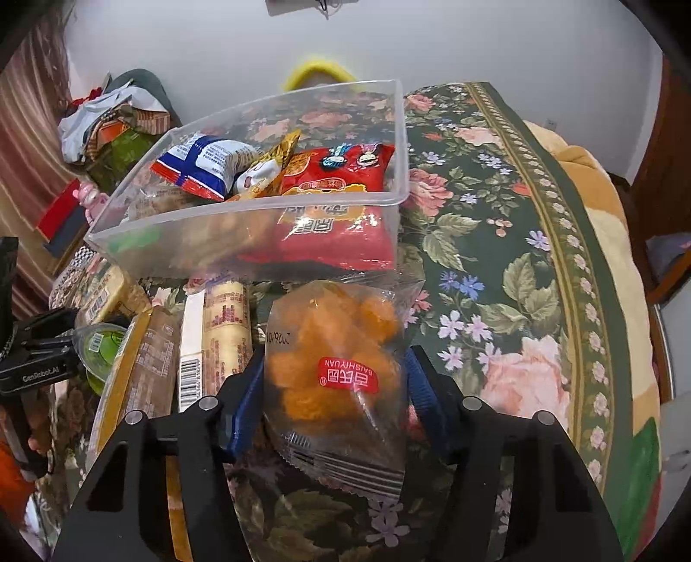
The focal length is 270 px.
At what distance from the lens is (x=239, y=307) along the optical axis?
13.9 centimetres

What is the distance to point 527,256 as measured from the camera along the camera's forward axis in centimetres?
13.7

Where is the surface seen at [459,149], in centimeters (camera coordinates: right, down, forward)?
(12.4, -14.0, 22.6)

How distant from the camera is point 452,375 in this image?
11.2 cm

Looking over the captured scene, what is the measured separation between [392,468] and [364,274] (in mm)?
95

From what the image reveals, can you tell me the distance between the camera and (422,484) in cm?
8.7

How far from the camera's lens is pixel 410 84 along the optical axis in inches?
38.41

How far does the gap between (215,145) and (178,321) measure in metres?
0.141

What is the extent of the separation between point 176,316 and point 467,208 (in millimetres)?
225

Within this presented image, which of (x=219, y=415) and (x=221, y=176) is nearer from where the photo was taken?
(x=219, y=415)

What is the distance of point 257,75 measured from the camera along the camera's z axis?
0.989 metres

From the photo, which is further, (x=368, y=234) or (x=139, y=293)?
(x=139, y=293)

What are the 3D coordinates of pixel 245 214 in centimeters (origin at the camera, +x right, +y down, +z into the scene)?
(-4.0, -3.2, 10.9)

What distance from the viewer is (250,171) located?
0.599ft

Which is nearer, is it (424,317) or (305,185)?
(424,317)

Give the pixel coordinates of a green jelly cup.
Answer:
(101, 346)

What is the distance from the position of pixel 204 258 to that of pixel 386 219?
114mm

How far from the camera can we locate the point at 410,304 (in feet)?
0.456

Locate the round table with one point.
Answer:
(518,259)

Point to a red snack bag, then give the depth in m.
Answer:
[337, 172], 0.168 m
